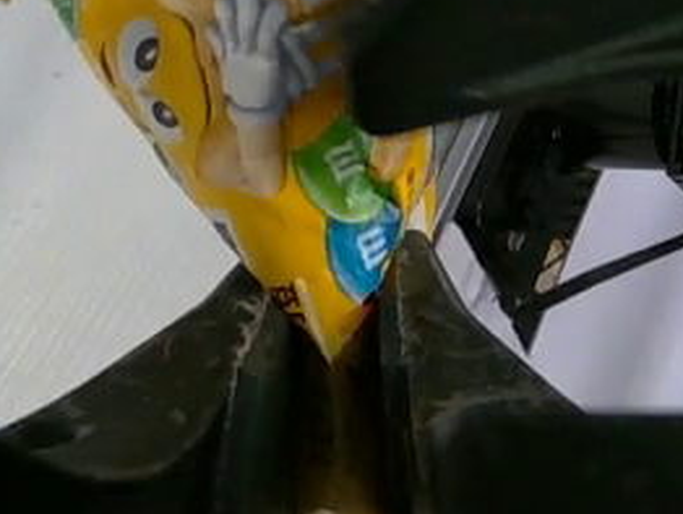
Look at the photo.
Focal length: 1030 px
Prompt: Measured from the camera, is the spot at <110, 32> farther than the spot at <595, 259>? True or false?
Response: False.

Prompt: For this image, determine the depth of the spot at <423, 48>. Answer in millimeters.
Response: 89

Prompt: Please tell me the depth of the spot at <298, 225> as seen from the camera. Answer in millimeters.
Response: 114

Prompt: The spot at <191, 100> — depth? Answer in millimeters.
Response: 110

